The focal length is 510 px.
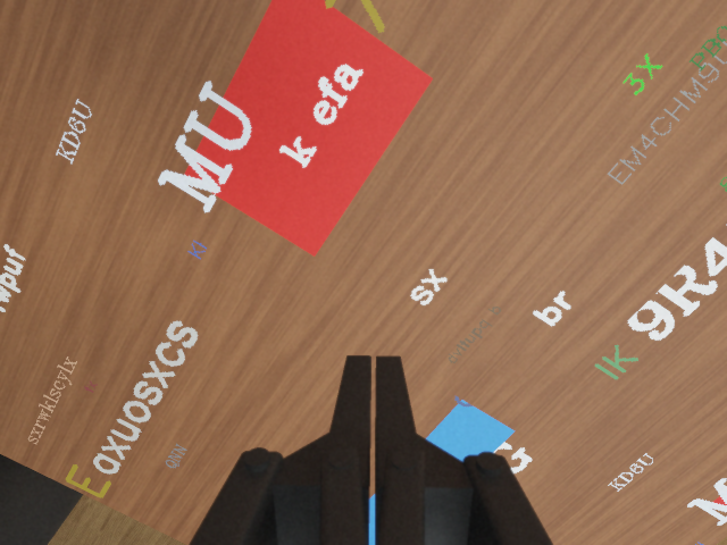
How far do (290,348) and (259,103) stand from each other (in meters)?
0.107

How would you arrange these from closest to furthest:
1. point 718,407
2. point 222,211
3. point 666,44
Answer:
point 666,44 → point 222,211 → point 718,407

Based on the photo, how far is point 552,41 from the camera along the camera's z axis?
0.584ft

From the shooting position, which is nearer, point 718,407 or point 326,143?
point 326,143

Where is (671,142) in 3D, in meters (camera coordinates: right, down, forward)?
(0.113, -0.048, 0.189)

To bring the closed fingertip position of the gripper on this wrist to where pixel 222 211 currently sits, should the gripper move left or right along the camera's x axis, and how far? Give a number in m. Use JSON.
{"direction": "left", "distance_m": 0.061}

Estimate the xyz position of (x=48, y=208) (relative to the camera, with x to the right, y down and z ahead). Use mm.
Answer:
(-133, -27, 216)

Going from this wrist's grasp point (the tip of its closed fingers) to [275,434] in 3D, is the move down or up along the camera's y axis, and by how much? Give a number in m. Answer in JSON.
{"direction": "down", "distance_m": 0.051}

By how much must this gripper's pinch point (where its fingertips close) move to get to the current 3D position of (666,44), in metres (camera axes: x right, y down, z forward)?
(0.101, -0.108, 0.044)

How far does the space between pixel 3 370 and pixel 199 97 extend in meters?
0.172

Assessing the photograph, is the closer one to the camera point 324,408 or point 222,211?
point 222,211

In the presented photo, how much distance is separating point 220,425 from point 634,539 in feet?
0.730

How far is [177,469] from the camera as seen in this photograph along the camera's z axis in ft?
0.888

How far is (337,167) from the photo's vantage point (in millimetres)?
201

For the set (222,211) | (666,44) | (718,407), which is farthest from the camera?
(718,407)

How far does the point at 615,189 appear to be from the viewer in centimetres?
19.7

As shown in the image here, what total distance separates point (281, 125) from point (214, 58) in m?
0.033

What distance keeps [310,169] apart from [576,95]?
0.333 feet

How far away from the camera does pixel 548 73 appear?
18.2 cm

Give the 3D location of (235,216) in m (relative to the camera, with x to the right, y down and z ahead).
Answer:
(-0.053, -0.023, 0.212)

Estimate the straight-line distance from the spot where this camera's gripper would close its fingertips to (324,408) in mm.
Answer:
123

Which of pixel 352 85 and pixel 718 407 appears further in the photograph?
pixel 718 407

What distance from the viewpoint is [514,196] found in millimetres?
201

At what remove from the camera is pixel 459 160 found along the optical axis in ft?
0.645

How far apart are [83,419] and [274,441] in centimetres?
9.8

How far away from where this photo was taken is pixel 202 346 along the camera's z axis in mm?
239

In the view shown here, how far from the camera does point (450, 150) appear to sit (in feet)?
0.641
